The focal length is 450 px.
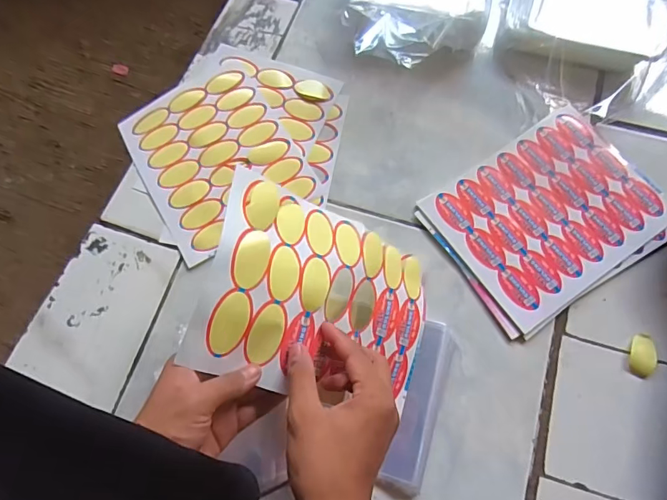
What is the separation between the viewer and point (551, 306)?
463mm

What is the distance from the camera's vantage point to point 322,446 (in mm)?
297

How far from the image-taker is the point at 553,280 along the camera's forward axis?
470mm

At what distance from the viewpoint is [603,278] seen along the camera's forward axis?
0.475 m

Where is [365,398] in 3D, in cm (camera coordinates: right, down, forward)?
(2.3, 10.5, 31.8)

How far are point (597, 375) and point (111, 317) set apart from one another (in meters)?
0.505

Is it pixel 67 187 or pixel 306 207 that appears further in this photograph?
pixel 67 187

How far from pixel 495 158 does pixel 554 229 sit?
10.5 cm

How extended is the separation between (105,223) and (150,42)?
0.848m

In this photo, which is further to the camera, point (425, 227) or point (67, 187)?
point (67, 187)

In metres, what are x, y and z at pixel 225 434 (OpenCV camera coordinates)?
(-0.083, 0.142, 0.345)

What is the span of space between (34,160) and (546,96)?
3.528ft

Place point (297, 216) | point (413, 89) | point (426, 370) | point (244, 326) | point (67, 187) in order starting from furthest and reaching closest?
point (67, 187) → point (413, 89) → point (426, 370) → point (297, 216) → point (244, 326)

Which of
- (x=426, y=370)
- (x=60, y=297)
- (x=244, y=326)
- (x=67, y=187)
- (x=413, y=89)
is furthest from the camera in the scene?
(x=67, y=187)

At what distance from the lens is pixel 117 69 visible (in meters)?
1.124

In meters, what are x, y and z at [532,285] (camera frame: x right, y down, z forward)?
(0.208, 0.037, 0.470)

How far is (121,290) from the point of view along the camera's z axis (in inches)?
19.30

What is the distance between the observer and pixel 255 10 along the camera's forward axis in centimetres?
62.7

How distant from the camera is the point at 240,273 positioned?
1.113 ft

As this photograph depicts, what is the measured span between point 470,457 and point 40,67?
1367 millimetres

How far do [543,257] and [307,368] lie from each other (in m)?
0.294

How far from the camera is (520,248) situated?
484 millimetres

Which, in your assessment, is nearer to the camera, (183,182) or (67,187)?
(183,182)
